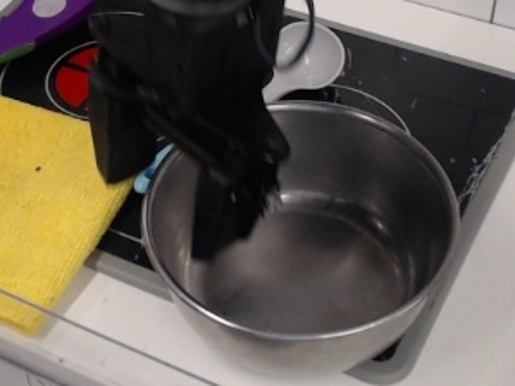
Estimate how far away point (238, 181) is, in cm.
37.2
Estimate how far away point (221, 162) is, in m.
0.37
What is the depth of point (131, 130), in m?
0.43
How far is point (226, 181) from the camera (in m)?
0.37
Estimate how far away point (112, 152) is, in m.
0.43
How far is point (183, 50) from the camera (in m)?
0.36
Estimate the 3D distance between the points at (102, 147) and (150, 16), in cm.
8.0
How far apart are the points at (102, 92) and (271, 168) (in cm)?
7.9
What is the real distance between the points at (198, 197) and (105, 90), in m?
0.06
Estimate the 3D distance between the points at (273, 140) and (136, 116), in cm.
8.3
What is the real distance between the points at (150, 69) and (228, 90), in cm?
2.9
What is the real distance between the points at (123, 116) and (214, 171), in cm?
6.4
